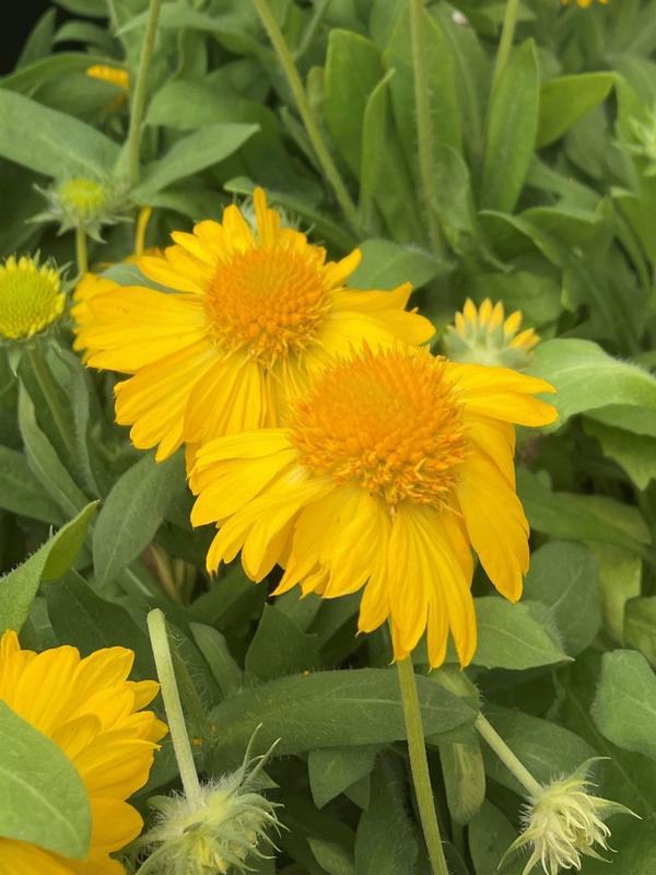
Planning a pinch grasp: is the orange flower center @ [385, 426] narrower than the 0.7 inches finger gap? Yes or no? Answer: no
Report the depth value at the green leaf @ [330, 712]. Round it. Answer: approx. 14 inches
